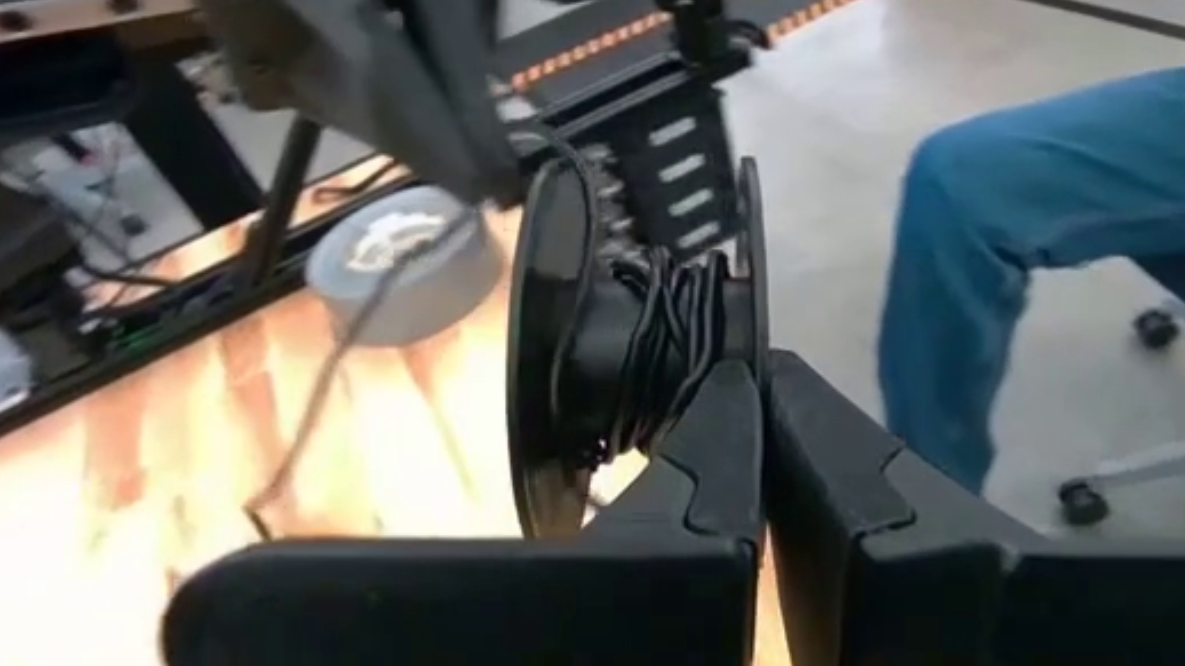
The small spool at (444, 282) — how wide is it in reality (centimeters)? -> 12.4 centimeters wide.
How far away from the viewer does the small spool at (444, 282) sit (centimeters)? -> The camera is 53.4 centimeters from the small spool at (444, 282).
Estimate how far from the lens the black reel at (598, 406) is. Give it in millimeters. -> 124 millimeters or so.
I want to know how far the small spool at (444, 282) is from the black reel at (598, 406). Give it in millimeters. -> I get 441 millimeters.
